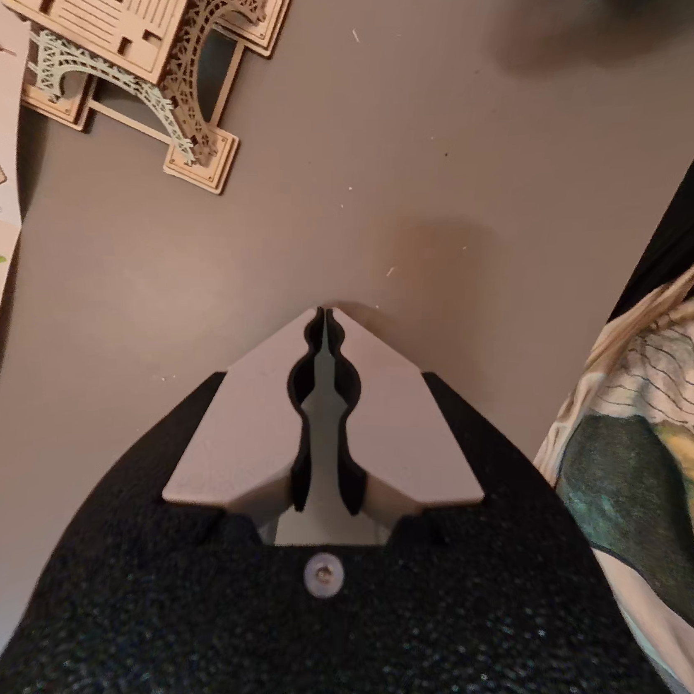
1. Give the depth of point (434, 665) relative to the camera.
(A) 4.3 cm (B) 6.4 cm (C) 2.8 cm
(A)
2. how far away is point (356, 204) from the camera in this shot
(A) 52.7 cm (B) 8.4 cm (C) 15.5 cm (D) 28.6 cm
(C)
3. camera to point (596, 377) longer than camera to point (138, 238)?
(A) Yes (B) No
(A)
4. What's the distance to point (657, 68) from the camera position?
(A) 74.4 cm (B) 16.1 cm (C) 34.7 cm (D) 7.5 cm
(B)
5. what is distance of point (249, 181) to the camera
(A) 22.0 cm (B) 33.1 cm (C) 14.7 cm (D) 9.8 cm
(C)
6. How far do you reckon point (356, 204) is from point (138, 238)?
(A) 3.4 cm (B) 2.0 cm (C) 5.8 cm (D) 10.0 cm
(D)
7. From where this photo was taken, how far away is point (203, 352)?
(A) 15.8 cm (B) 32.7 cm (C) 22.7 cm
(A)
